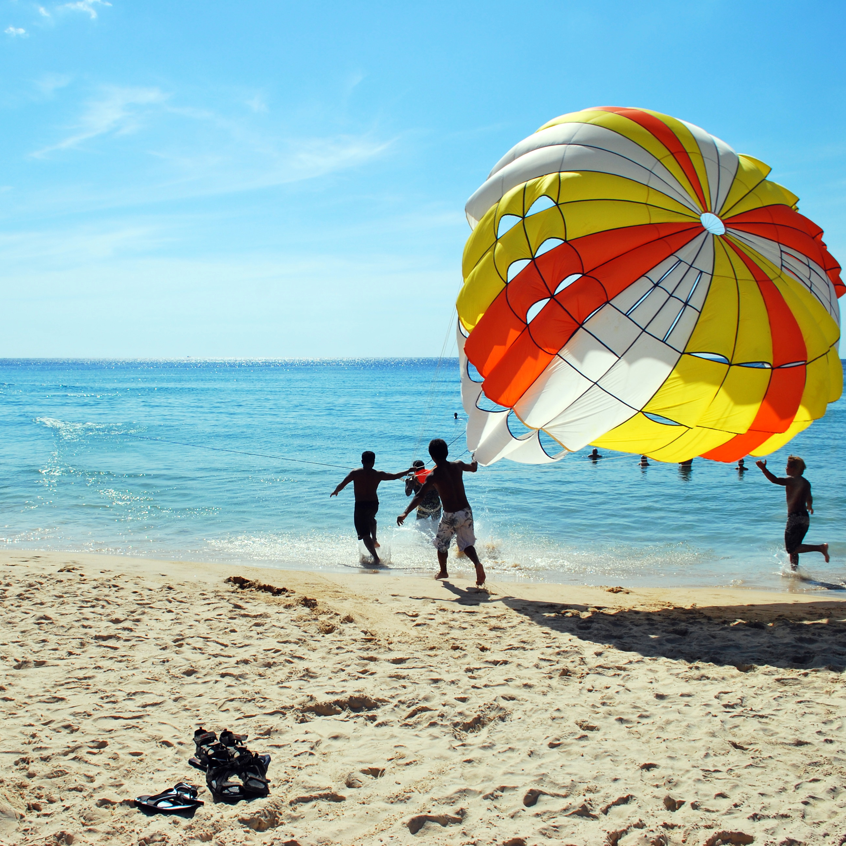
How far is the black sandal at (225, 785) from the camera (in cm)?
345.3
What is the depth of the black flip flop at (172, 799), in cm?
333.6
